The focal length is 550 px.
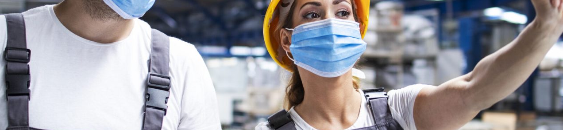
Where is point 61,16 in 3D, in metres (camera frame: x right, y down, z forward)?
(-0.60, -0.13, 1.52)

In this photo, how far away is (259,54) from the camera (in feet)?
32.5

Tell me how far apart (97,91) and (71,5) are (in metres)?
0.25

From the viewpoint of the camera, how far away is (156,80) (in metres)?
1.50

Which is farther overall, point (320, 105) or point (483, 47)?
point (483, 47)

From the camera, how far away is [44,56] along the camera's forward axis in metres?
1.45

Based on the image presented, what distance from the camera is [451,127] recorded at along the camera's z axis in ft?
4.75

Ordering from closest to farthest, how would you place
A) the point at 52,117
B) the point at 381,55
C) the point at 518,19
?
1. the point at 52,117
2. the point at 381,55
3. the point at 518,19

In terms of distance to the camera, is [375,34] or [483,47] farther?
[483,47]

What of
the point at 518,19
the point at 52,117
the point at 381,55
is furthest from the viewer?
the point at 518,19

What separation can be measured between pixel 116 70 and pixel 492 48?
25.6 feet

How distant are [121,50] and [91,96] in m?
0.16

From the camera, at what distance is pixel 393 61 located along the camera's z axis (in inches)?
271

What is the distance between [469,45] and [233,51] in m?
3.81

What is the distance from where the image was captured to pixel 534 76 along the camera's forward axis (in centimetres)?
783

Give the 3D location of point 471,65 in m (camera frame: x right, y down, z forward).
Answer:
(2.93, 0.01, 8.45)

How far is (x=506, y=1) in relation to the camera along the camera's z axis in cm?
848

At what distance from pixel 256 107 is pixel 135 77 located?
6561 mm

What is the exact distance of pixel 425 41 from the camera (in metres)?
7.23

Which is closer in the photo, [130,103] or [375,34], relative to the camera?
[130,103]

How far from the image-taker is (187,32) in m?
6.99

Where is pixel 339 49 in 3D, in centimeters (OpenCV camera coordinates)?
(16, -4, 153)

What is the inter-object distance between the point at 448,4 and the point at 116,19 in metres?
8.74
